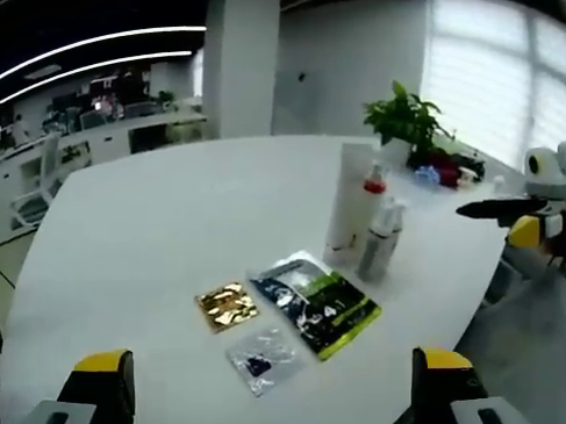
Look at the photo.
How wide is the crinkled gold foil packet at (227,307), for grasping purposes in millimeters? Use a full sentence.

The width of the crinkled gold foil packet at (227,307) is 62 millimeters.

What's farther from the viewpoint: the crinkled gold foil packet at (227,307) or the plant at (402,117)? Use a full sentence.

Of the two, the crinkled gold foil packet at (227,307) and the plant at (402,117), the farther is the plant.

